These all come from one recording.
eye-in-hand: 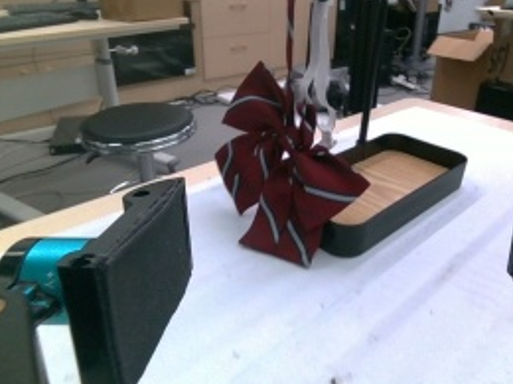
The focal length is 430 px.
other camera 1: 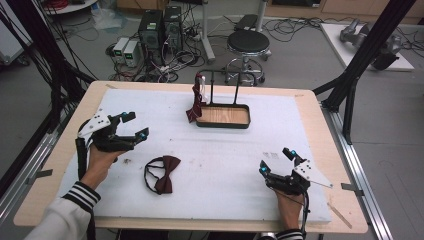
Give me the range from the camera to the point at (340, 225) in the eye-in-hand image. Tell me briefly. Maybe 0.31 meters.
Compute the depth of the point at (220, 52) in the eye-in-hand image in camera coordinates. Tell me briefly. It's 2.89 meters away.
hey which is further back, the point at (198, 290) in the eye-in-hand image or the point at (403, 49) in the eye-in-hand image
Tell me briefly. I'd go with the point at (403, 49) in the eye-in-hand image.
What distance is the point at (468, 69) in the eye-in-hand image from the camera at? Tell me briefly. 2.04 meters.
